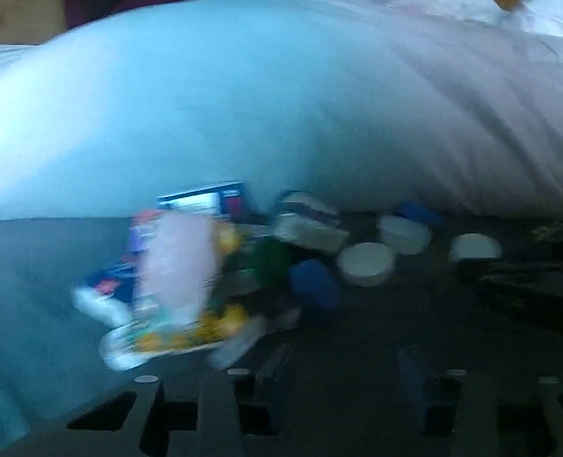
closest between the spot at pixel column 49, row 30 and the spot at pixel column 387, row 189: the spot at pixel column 387, row 189
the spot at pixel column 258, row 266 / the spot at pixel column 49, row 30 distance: 146.3 cm
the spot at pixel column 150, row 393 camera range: 9.0 cm
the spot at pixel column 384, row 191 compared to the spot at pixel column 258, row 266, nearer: the spot at pixel column 258, row 266
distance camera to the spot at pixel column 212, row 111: 33.5 cm
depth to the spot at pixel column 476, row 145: 32.6 cm
